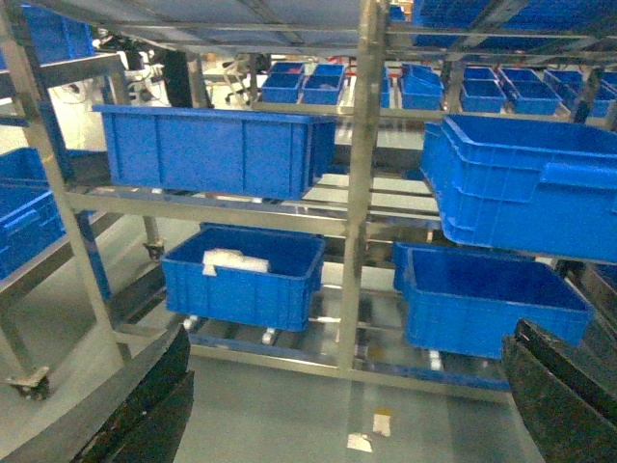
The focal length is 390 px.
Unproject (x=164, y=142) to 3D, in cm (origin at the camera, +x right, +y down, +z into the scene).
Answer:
(-31.4, -20.8, 81.7)

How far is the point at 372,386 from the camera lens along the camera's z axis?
1219 mm

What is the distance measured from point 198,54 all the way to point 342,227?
3.156ft

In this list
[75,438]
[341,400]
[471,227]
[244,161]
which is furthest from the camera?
[341,400]

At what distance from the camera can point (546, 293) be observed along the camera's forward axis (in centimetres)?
111.5

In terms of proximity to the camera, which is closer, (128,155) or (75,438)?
(75,438)

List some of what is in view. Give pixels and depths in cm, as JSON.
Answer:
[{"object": "shelf", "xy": [365, 145], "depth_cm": 67.6}]

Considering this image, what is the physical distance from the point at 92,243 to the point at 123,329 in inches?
10.12

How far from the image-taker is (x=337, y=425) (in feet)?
3.625

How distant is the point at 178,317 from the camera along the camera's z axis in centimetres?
140.2

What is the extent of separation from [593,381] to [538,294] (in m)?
1.237

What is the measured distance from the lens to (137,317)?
3.793 feet

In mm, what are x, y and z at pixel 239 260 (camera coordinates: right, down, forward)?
(-199, 50, 1035)

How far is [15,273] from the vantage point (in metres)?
1.073

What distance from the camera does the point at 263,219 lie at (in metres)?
0.778

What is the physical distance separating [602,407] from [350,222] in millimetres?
687

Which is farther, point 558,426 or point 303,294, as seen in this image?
point 303,294

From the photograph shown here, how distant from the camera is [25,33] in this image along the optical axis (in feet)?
2.434
